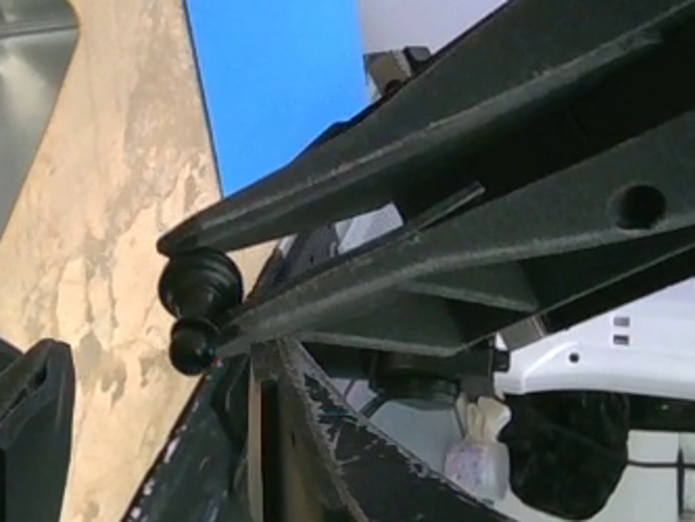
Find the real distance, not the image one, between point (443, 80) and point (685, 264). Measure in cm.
About 6.9 cm.
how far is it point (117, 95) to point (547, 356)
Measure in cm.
My estimate is 27.4 cm.
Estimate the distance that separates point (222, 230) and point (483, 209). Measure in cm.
Close to 4.7 cm.
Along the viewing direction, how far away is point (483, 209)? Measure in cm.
Around 16.6 cm.
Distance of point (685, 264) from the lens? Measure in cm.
That's 20.0 cm.
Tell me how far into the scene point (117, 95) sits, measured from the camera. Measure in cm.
Somewhere near 44.0 cm.
